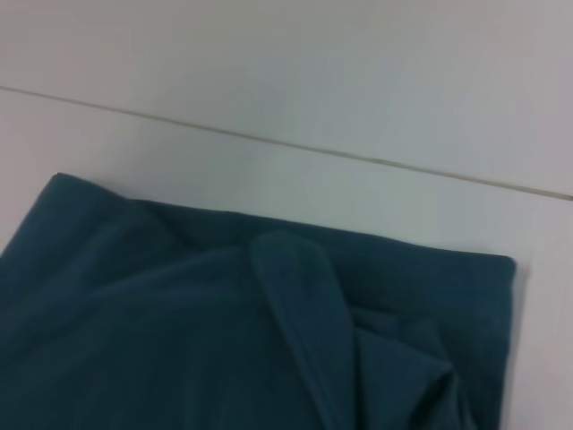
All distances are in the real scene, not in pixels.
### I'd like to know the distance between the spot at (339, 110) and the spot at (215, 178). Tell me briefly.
About 94 millimetres, straight-line.

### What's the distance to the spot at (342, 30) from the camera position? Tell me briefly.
404 millimetres.

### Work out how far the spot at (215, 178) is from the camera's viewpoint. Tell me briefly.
Depth: 344 millimetres.

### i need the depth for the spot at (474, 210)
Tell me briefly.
It's roughly 303 millimetres from the lens.

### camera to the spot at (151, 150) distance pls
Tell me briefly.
The spot at (151, 150) sits about 366 millimetres away.

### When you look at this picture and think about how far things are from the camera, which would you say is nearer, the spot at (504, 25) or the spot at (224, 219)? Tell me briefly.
the spot at (224, 219)

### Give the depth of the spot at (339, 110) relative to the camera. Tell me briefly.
Close to 360 millimetres.

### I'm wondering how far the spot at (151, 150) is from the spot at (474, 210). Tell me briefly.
It comes to 210 millimetres.

